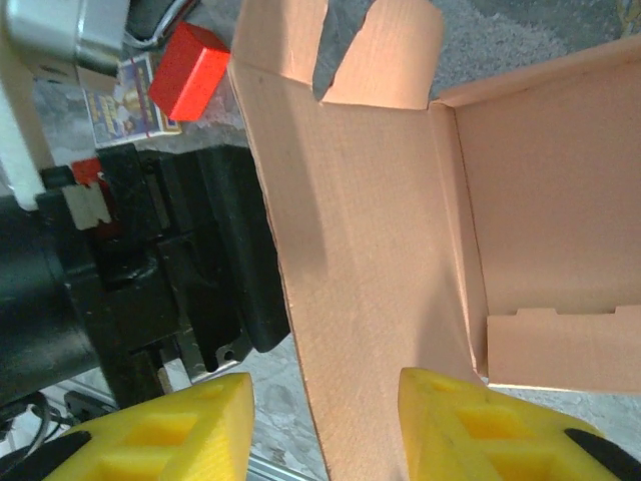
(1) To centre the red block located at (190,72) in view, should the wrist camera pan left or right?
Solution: left
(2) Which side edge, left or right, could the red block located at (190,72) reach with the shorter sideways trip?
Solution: left
